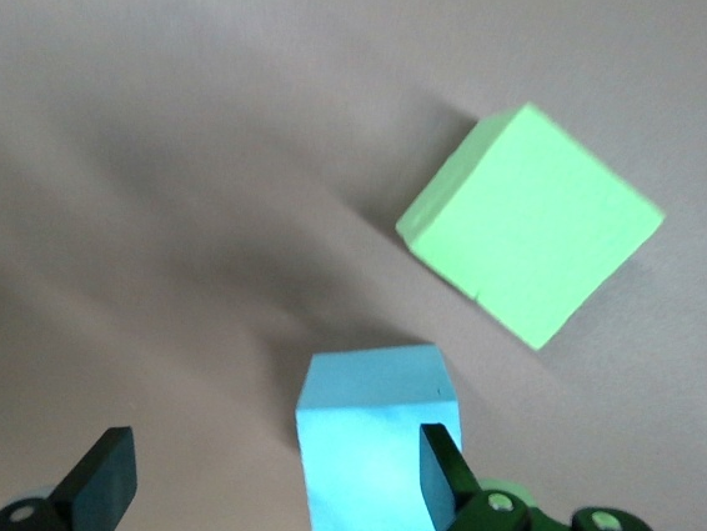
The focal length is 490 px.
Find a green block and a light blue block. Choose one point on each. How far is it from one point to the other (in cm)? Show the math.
Green block: at (525, 220), depth ≈ 16.2 cm
Light blue block: at (366, 401), depth ≈ 18.5 cm
Offset across the image ≈ 8.5 cm
Depth offset = 18.5 − 16.2 = 2.3 cm
Distance = √(offset across the image² + depth offset²) = √(8.5² + 2.3²) = 8.8 cm
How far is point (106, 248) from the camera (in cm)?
24.4
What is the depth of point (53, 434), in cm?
26.6
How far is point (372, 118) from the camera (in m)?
0.218
